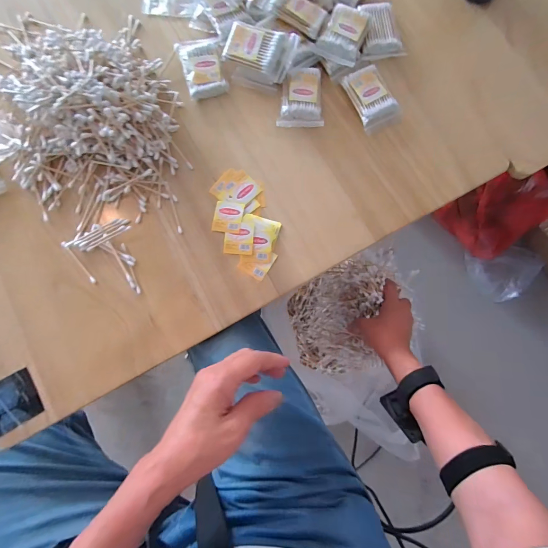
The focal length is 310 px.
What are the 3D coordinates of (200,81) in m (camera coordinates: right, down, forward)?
(-0.104, -0.273, 0.444)

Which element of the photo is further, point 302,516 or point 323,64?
point 323,64

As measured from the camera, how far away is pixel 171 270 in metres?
0.42

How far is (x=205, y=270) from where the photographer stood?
0.42 m

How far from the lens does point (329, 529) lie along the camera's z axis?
0.31m

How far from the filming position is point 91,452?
468 mm

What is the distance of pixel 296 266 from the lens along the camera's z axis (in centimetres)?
42.3

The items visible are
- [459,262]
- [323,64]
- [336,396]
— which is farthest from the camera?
[459,262]

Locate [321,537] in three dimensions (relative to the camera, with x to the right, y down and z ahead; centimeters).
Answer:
(4.6, 25.9, 30.7)

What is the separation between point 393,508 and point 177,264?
83.2 cm

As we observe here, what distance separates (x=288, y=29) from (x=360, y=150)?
7.86 inches

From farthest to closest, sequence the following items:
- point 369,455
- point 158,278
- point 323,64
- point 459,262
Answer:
point 459,262, point 369,455, point 323,64, point 158,278

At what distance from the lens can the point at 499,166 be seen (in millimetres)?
446

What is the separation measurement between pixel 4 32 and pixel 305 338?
0.79 metres

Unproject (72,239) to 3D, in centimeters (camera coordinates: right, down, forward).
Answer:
(-26.7, -4.6, 41.4)

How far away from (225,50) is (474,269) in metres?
0.91

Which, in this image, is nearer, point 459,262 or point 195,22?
point 195,22

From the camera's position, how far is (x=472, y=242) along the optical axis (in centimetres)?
93.8

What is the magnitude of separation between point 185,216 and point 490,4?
1.925 feet

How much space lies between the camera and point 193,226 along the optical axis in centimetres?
42.5

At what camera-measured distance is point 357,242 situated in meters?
0.43

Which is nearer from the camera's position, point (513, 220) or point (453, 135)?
point (453, 135)

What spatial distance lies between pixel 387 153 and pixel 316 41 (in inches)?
7.41
